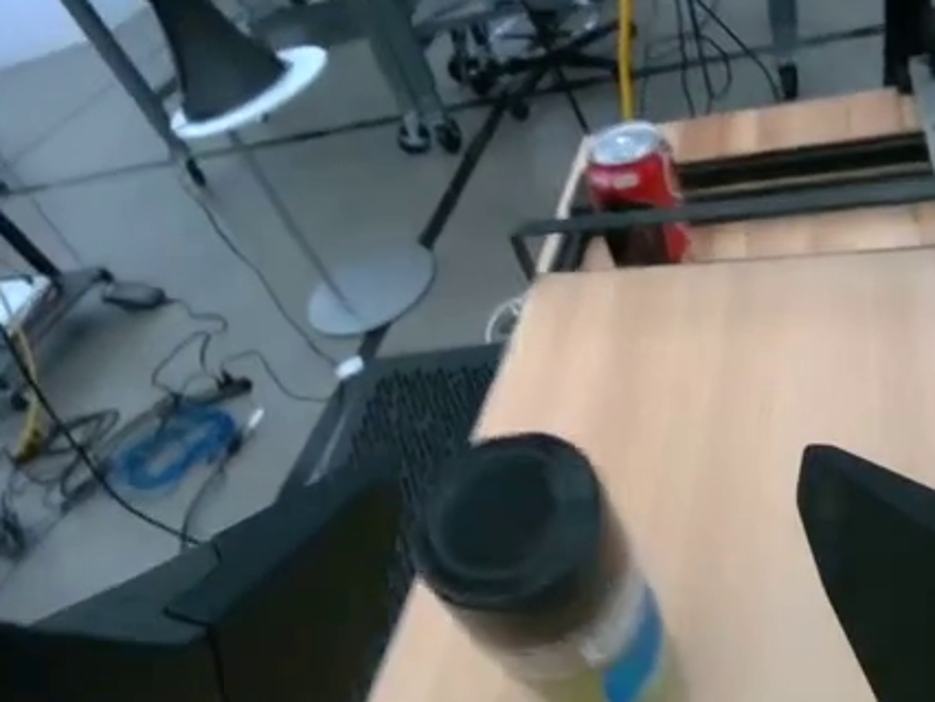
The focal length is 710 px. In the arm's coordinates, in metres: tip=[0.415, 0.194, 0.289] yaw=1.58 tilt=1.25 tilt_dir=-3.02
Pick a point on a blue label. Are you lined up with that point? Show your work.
Blue label: at (631, 672)
Where the gripper would land if lowered straight down: below the image
Gap right in the image ≈ -0.018 m
Gap up in the image ≈ 0.016 m
Image right, in the arm's axes = (cos(yaw), sin(yaw)) = (cos(1.58), sin(1.58)) = (-0.009, 1.000)
Image up, in the arm's axes = (-sin(yaw), cos(yaw)) = (-1.000, -0.009)
Move = gap right × image right + gap up × image up = -0.018 × (-0.009, 1.000) + 0.016 × (-1.000, -0.009) = (-0.016, -0.018) m
New position = tip + move = (0.415, 0.194) + (-0.016, -0.018) = (0.399, 0.176) m
Distance to move = √((-0.016)² + (-0.018)²) = 0.024 m
Lined up (within 0.02 m)? 0.024 ≥ 0.02, so no
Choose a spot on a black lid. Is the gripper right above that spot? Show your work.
Black lid: at (508, 538)
Where the gripper would land if lowered straight down: below the image
Gap right in the image ≈ -0.030 m
Gap up in the image ≈ 0.018 m
Image right, in the arm's axes = (cos(yaw), sin(yaw)) = (cos(1.58), sin(1.58)) = (-0.009, 1.000)
Image up, in the arm's axes = (-sin(yaw), cos(yaw)) = (-1.000, -0.009)
Move = gap right × image right + gap up × image up = -0.030 × (-0.009, 1.000) + 0.018 × (-1.000, -0.009) = (-0.018, -0.030) m
New position = tip + move = (0.415, 0.194) + (-0.018, -0.030) = (0.397, 0.164) m
Distance to move = √((-0.018)² + (-0.030)²) = 0.035 m
Lined up (within 0.02 m)? 0.035 ≥ 0.02, so no
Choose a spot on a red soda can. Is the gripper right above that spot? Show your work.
Red soda can: at (631, 172)
Where the gripper would land if lowered straight down: below the image
Gap right in the image ≈ 0.005 m
Gap up in the image ≈ 0.392 m
Image right, in the arm's axes = (cos(yaw), sin(yaw)) = (cos(1.58), sin(1.58)) = (-0.009, 1.000)
Image up, in the arm's axes = (-sin(yaw), cos(yaw)) = (-1.000, -0.009)
Move = gap right × image right + gap up × image up = 0.005 × (-0.009, 1.000) + 0.392 × (-1.000, -0.009) = (-0.392, 0.001) m
New position = tip + move = (0.415, 0.194) + (-0.392, 0.001) = (0.023, 0.195) m
Distance to move = √((-0.392)² + 0.001²) = 0.392 m
Lined up (within 0.02 m)? 0.392 ≥ 0.02, so no
